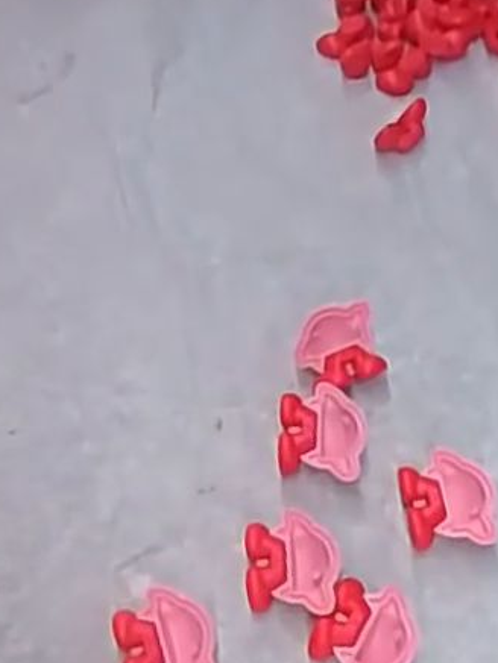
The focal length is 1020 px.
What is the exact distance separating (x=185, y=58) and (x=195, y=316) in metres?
0.14

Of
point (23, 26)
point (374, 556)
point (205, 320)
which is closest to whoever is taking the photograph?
point (374, 556)

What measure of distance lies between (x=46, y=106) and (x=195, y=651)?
0.26m

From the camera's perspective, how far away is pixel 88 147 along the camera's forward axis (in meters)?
0.46

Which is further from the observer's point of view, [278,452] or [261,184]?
[261,184]

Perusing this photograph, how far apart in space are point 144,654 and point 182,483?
0.07 metres

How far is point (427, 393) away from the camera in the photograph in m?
0.42

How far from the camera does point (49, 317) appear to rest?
423mm

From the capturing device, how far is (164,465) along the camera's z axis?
398mm

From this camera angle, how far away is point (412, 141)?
48.2 cm

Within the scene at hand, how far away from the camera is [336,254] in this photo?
44.8 centimetres

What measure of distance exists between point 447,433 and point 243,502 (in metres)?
0.09

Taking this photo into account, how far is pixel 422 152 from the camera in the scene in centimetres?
48.1

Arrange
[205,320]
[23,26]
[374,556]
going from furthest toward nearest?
[23,26] → [205,320] → [374,556]

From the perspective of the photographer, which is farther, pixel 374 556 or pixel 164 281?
pixel 164 281

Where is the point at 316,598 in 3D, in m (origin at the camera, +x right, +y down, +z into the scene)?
(0.024, 0.095, 0.366)

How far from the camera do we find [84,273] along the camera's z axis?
436 millimetres

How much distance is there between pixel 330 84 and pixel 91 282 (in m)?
0.16

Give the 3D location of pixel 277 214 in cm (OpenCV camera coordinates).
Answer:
(1.2, -5.2, 45.5)

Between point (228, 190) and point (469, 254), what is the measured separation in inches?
4.33

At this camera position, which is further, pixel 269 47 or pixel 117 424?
pixel 269 47

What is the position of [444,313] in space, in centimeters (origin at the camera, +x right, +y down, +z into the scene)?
(8.2, -0.8, 43.9)

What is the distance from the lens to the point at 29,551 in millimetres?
377
